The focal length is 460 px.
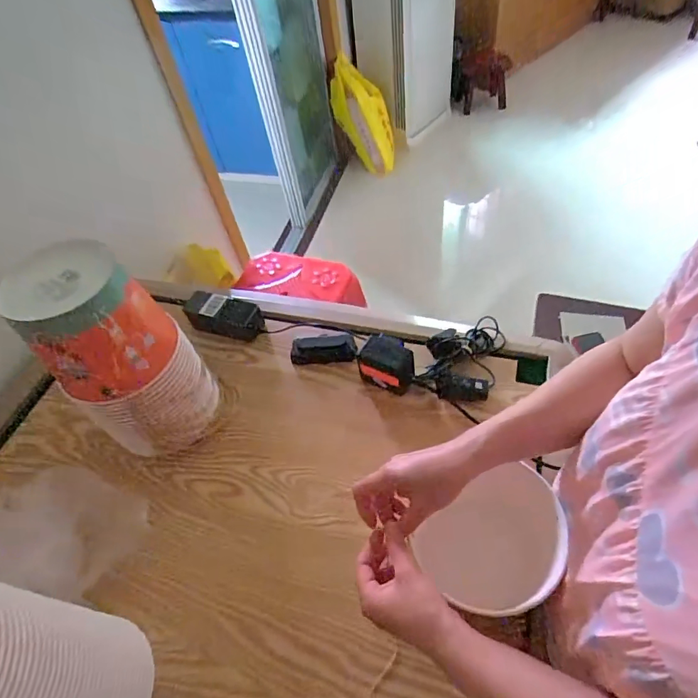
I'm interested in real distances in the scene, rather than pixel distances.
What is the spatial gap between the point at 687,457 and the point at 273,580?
48.6 centimetres

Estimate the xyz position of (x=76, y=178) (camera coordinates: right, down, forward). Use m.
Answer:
(-0.598, -0.372, 1.095)

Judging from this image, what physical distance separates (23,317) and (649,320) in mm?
617

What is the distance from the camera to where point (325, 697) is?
0.475 meters

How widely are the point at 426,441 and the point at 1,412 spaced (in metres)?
0.685

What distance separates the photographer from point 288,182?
2131 millimetres

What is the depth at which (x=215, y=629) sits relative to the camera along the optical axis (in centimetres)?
54.2

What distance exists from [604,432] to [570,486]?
99 mm

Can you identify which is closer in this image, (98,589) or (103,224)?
(98,589)

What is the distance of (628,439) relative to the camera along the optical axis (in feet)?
1.032

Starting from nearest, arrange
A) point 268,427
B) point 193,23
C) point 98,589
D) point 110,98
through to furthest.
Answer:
point 98,589
point 268,427
point 110,98
point 193,23

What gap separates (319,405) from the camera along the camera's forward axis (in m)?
0.720

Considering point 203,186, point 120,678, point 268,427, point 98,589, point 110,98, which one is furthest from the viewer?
point 203,186

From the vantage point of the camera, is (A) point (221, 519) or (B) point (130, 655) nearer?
(B) point (130, 655)

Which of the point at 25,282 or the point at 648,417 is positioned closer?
the point at 648,417

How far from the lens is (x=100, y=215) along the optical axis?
1141mm

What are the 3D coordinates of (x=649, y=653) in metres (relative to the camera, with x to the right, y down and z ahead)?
(0.175, 0.178, 0.246)

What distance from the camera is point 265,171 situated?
2.467 meters

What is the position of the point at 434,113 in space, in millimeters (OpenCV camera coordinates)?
(407, -1092, 2207)

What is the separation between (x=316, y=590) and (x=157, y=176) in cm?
103.2

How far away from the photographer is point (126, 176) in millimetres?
1149

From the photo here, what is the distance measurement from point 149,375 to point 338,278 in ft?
2.029

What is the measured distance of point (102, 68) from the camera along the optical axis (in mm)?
1080
